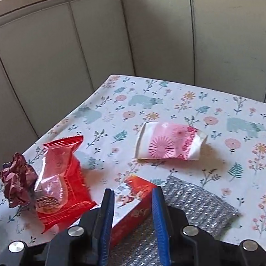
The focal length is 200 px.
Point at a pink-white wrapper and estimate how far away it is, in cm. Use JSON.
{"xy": [170, 146], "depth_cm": 24.0}
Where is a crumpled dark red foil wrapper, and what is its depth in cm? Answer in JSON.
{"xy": [19, 185], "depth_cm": 20.0}
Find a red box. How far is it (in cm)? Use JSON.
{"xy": [132, 207], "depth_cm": 17.9}
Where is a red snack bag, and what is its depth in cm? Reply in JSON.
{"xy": [61, 185], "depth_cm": 21.6}
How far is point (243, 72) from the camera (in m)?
0.824
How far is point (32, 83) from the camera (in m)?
0.640
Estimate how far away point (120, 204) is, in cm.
18.7
